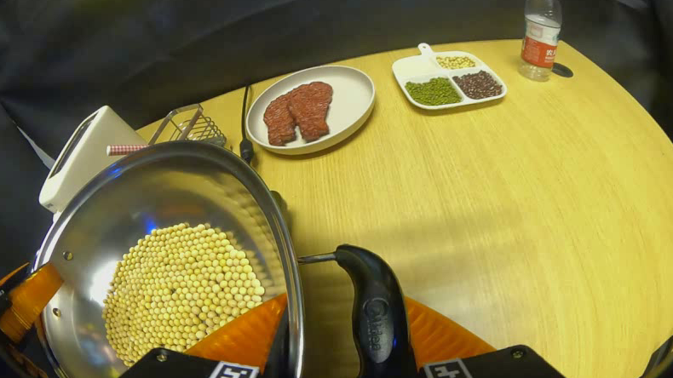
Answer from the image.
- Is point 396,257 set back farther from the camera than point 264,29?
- nope
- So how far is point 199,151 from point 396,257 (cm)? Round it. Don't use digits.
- twenty centimetres
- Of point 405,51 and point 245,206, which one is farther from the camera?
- point 405,51
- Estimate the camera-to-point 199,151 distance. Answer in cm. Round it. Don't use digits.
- seventeen centimetres
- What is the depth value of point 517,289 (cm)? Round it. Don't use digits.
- twenty centimetres
